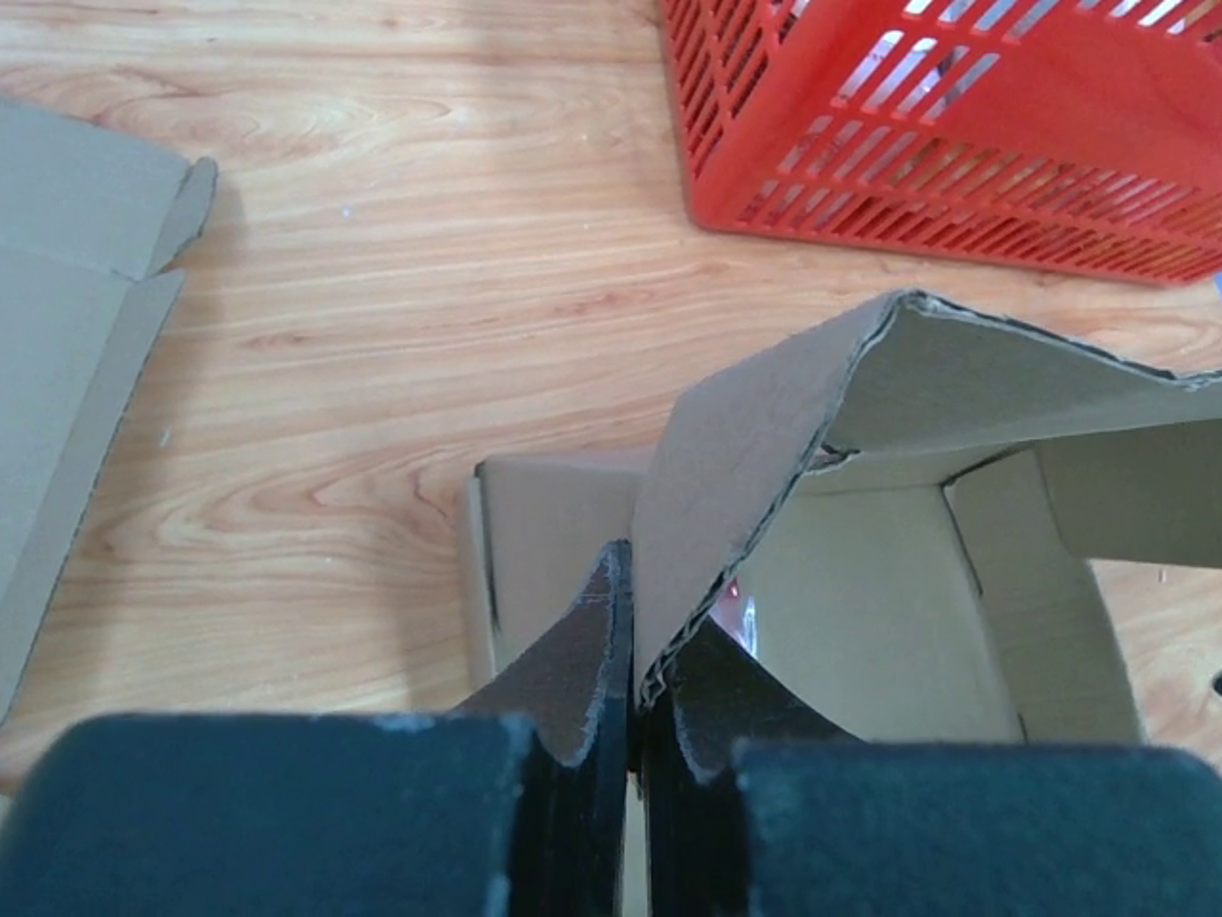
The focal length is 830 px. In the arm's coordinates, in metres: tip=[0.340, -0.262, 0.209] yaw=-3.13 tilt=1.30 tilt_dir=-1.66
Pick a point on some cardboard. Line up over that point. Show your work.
Cardboard: at (10, 218)
Going straight down, the gripper lands at: (466, 691)
Error right in the picture ≈ -0.190 m
Error up in the picture ≈ 0.164 m
Picture right, in the arm's axes = (cos(yaw), sin(yaw)) = (cos(-3.13), sin(-3.13)) = (-1.000, -0.012)
Picture up, in the arm's axes = (-sin(yaw), cos(yaw)) = (0.012, -1.000)
Move = error right × picture right + error up × picture up = -0.190 × (-1.000, -0.012) + 0.164 × (0.012, -1.000) = (0.192, -0.162) m
New position = tip + move = (0.340, -0.262) + (0.192, -0.162) = (0.532, -0.424) m
Distance to move = √(0.192² + (-0.162)²) = 0.251 m
Lined up to begin with (within 0.02 m)? 0.251 ≥ 0.02, so no
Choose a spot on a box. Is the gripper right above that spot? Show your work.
Box: at (999, 476)
Going straight down, the gripper lands at: (466, 691)
Error right in the picture ≈ 0.235 m
Error up in the picture ≈ 0.105 m
Picture right, in the arm's axes = (cos(yaw), sin(yaw)) = (cos(-3.13), sin(-3.13)) = (-1.000, -0.012)
Picture up, in the arm's axes = (-sin(yaw), cos(yaw)) = (0.012, -1.000)
Move = error right × picture right + error up × picture up = 0.235 × (-1.000, -0.012) + 0.105 × (0.012, -1.000) = (-0.234, -0.108) m
New position = tip + move = (0.340, -0.262) + (-0.234, -0.108) = (0.106, -0.370) m
Distance to move = √((-0.234)² + (-0.108)²) = 0.258 m
Lined up (within 0.02 m)? 0.258 ≥ 0.02, so no
